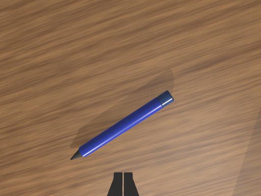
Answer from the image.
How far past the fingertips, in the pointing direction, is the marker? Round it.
Still 8 centimeters.

